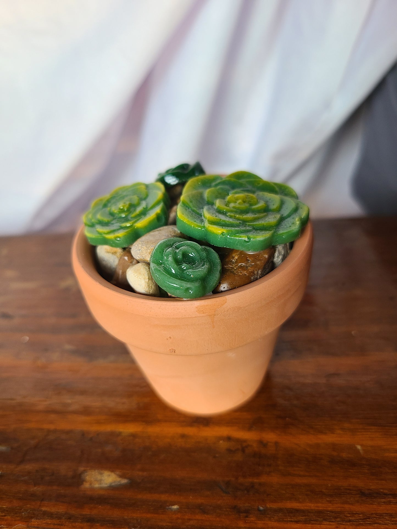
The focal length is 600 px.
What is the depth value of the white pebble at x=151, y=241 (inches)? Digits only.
11
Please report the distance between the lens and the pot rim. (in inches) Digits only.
10
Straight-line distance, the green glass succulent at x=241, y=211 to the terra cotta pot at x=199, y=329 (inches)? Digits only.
2
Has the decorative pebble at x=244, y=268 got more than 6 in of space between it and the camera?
yes
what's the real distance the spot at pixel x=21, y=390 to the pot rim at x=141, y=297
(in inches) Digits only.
5
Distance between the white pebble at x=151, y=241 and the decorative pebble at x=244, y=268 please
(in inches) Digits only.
2
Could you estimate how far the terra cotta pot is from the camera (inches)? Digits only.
10
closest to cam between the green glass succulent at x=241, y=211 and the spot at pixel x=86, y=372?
green glass succulent at x=241, y=211
